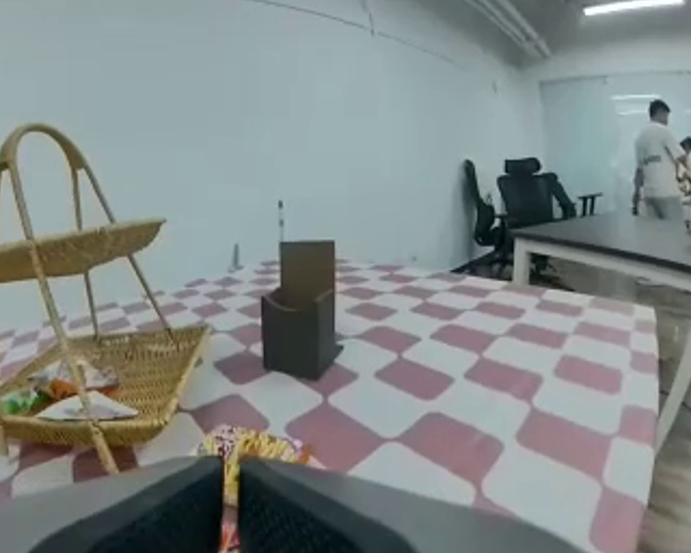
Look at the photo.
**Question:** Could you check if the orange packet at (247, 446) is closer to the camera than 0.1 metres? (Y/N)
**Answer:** N

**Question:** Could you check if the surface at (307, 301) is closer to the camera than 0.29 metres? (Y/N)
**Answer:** N

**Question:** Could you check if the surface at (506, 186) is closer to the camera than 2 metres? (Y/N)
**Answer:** N

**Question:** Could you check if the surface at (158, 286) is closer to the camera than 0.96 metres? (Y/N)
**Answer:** N

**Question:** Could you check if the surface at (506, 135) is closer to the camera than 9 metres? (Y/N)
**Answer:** Y

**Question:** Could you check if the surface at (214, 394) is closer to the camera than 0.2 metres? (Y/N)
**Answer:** N

